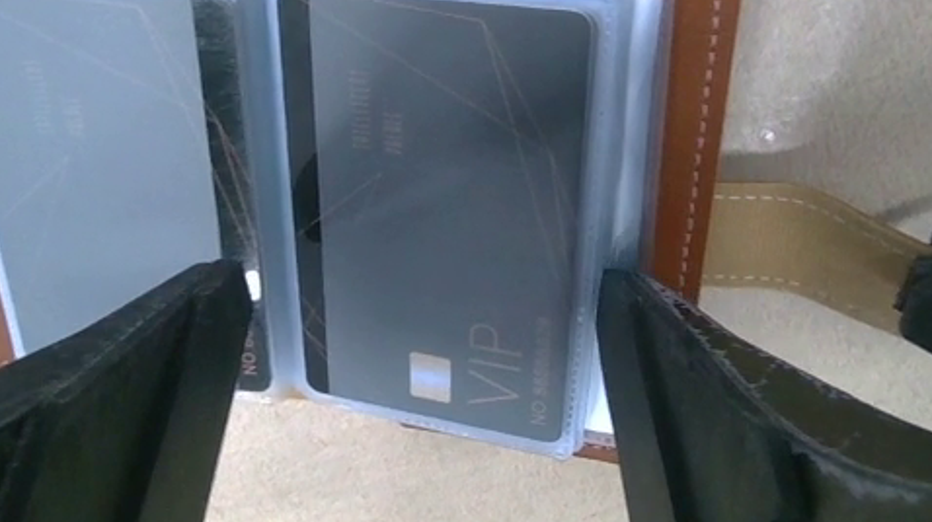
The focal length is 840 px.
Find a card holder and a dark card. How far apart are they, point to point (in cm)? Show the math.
Card holder: pixel (116, 0), depth ≈ 14.3 cm
Dark card: pixel (437, 88), depth ≈ 13.9 cm
Difference across the image ≈ 5.7 cm
Depth difference = 14.3 − 13.9 = 0.4 cm
Distance = √(difference across the image² + depth difference²) = √(5.7² + 0.4²) = 5.7 cm
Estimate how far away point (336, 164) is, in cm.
14.9
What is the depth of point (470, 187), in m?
0.145
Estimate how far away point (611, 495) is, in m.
0.188
